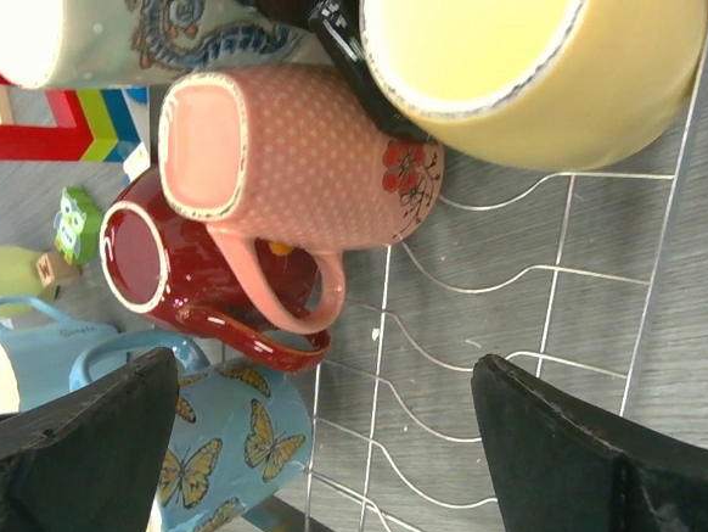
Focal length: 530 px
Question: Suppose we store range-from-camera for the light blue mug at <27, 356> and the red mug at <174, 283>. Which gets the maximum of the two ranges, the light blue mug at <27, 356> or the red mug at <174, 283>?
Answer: the light blue mug

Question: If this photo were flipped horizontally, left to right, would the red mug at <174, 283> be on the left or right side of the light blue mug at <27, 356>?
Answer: left

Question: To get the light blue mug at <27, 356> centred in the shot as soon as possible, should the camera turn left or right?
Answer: left

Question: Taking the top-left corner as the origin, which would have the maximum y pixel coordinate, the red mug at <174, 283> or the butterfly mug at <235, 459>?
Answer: the butterfly mug

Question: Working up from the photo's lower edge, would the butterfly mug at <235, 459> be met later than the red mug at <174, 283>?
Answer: no

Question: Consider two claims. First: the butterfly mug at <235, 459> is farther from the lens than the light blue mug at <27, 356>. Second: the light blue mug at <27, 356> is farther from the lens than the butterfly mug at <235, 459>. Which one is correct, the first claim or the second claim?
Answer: the second claim

